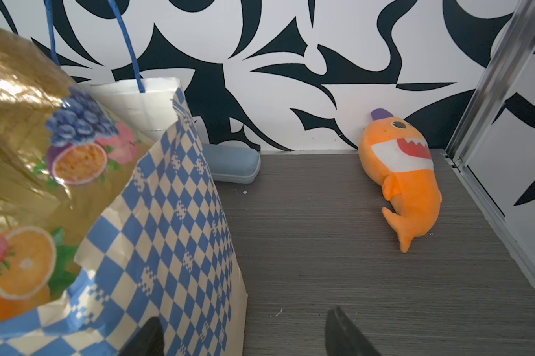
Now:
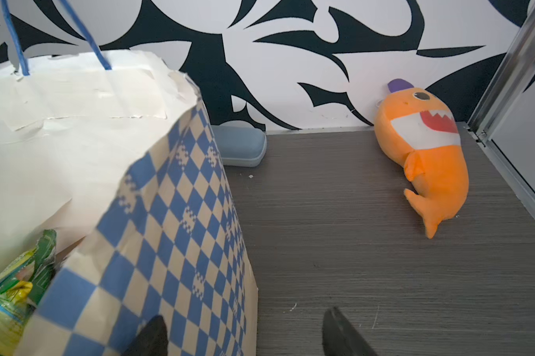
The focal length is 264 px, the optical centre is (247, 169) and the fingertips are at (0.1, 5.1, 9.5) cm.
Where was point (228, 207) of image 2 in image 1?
[215, 208]
